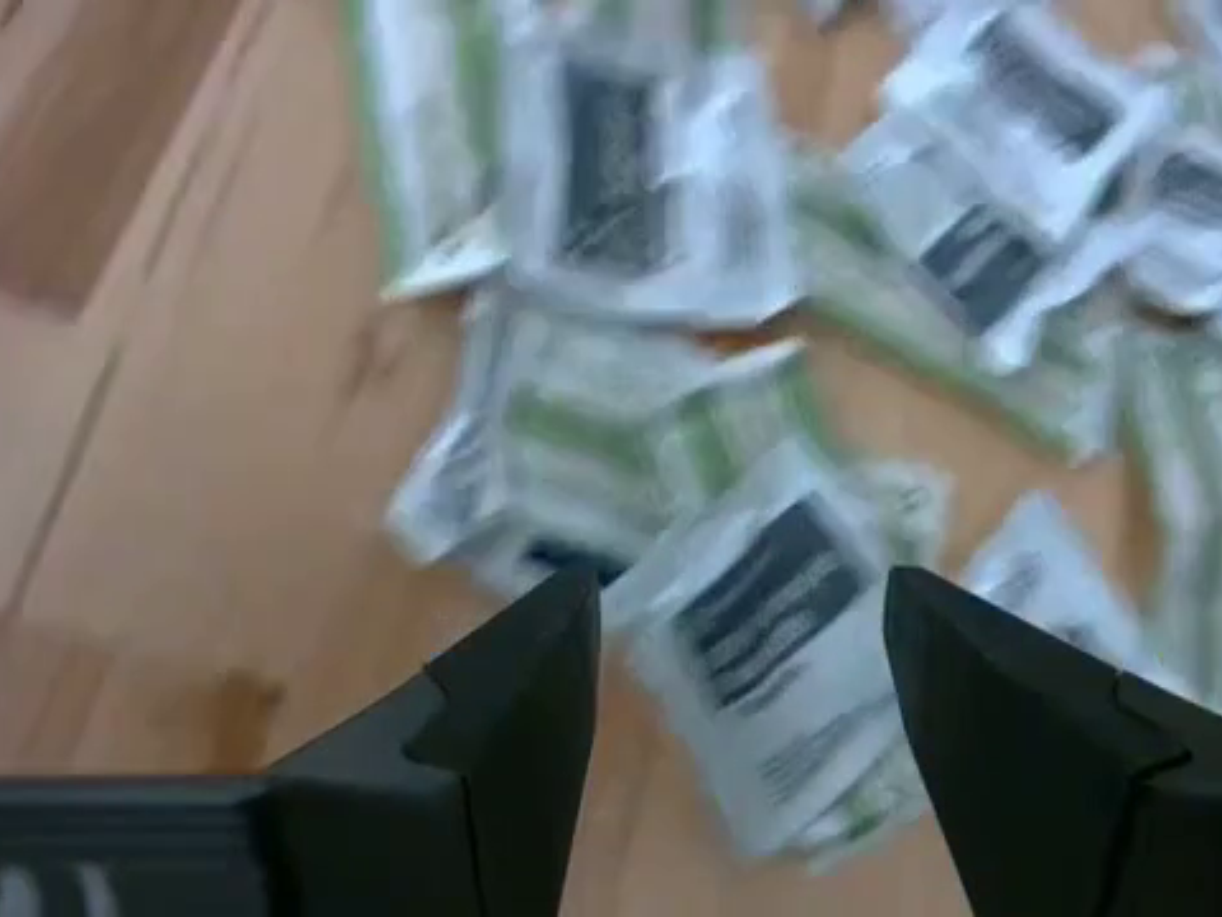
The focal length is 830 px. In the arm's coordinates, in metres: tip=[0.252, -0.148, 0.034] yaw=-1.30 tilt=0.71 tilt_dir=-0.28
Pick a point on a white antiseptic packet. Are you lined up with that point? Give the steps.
White antiseptic packet: pixel (752, 594)
Where the gripper would land if lowered straight down: (680, 618)
Error right in the image: about 0.012 m
Error up in the image: about 0.004 m
Image right, in the arm's axes = (cos(yaw), sin(yaw)) = (cos(-1.30), sin(-1.30)) = (0.267, -0.964)
Image up, in the arm's axes = (-sin(yaw), cos(yaw)) = (0.964, 0.267)
Move = error right * image right + error up * image up = 0.012 * (0.267, -0.964) + 0.004 * (0.964, 0.267) = (0.007, -0.011) m
Goal = tip + move = (0.252, -0.148) + (0.007, -0.011) = (0.259, -0.159) m
Distance to move = sqrt(0.007^2 + (-0.011)^2) = 0.013 m
Lined up (within 0.02 m)? 0.013 < 0.02, so yes
